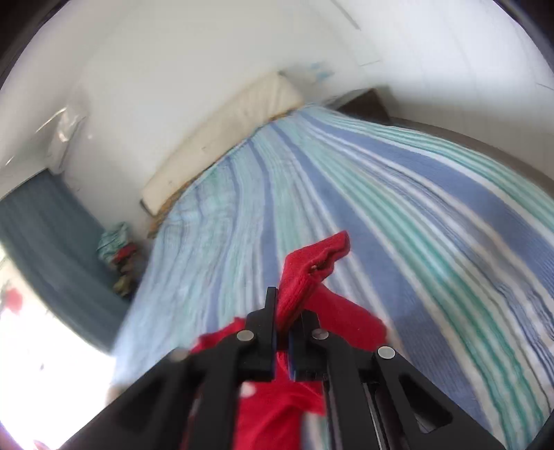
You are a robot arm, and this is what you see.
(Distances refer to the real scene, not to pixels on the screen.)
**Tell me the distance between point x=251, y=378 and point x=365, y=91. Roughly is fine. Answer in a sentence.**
My estimate is 1.7 m.

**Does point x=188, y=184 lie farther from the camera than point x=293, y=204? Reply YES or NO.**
YES

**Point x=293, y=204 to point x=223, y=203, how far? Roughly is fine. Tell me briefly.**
Straight line: 0.7 m.

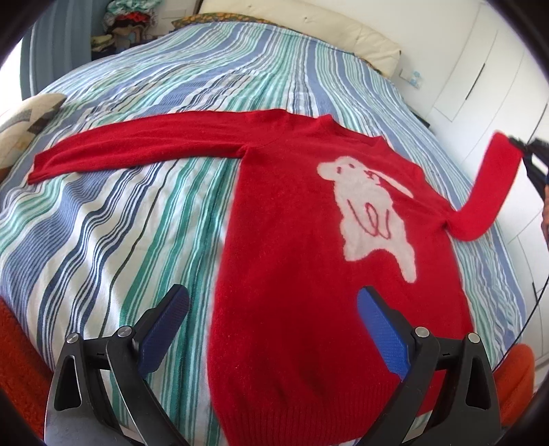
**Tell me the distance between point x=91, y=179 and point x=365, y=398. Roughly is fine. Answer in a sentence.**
My estimate is 0.3 m.

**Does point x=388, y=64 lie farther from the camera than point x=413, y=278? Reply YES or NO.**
YES

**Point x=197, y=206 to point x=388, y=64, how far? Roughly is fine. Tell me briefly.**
Straight line: 1.9 m.

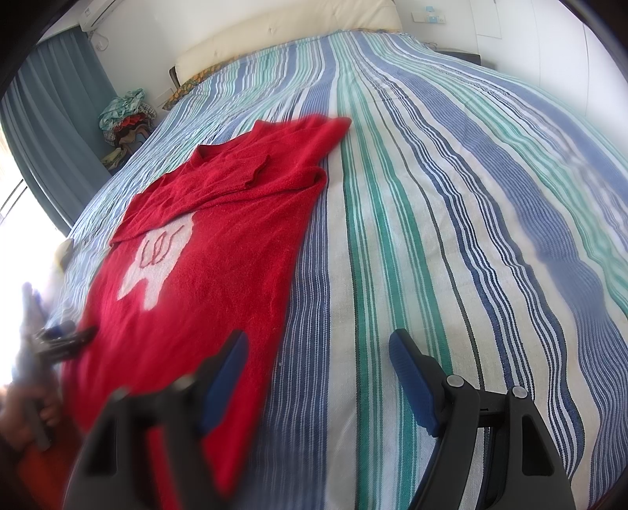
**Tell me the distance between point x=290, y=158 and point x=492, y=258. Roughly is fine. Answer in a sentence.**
My estimate is 0.2 m.

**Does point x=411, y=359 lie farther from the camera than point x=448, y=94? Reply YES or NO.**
NO

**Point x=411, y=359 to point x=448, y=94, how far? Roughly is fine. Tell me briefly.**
Straight line: 0.4 m.

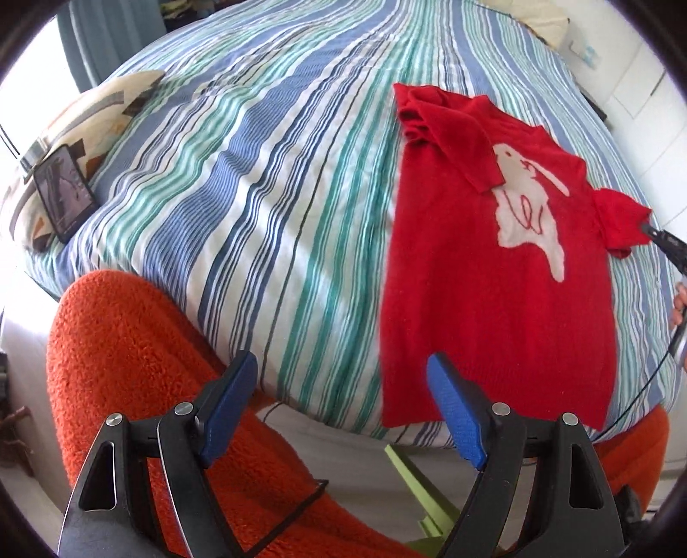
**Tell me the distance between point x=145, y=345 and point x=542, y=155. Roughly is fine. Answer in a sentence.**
My estimate is 0.5 m.

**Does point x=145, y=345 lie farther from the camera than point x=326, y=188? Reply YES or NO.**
NO

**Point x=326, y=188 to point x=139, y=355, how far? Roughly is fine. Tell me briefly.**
Straight line: 0.2 m.

